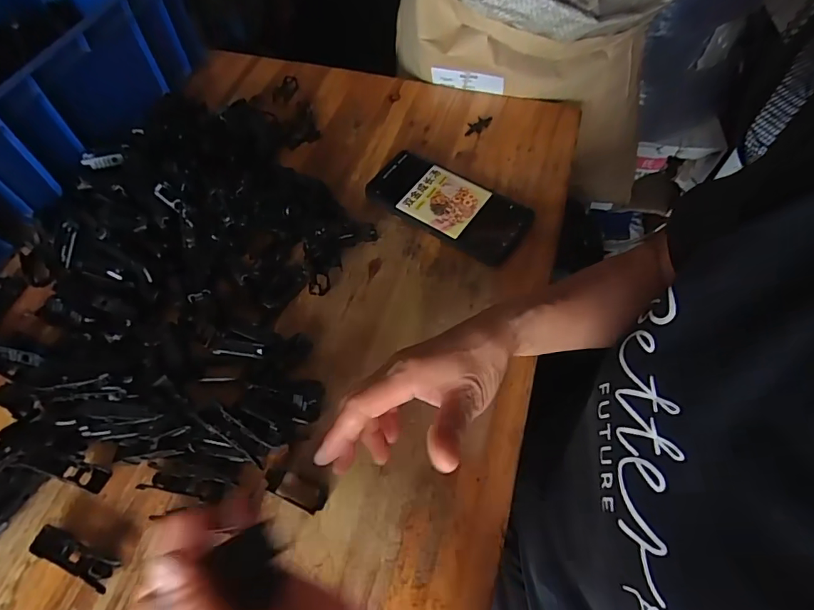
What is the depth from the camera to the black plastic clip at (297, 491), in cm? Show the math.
Edges: (265, 475), (326, 503)
Physical size across the line of sight ≈ 5.0 cm
Size in the image = √((326 - 265)² + (503 - 475)²) = 67 px
Focal length ≈ 470 px
Depth = focal length · physical size / size in the image = 470 · 5.0 / 67 = 35.1 cm
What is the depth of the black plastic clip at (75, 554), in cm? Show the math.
Edges: (36, 534), (110, 577)
Physical size across the line of sight ≈ 6.0 cm
Size in the image = √((110 - 36)² + (577 - 534)²) = 86 px
Depth = focal length · physical size / size in the image = 470 · 6.0 / 86 = 32.8 cm
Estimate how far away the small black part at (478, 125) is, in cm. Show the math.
Edges: (464, 134), (492, 117)
Physical size across the line of sight ≈ 4.0 cm
Size in the image = √((492 - 464)² + (134 - 117)²) = 33 px
Depth = focal length · physical size / size in the image = 470 · 4.0 / 33 = 57.0 cm
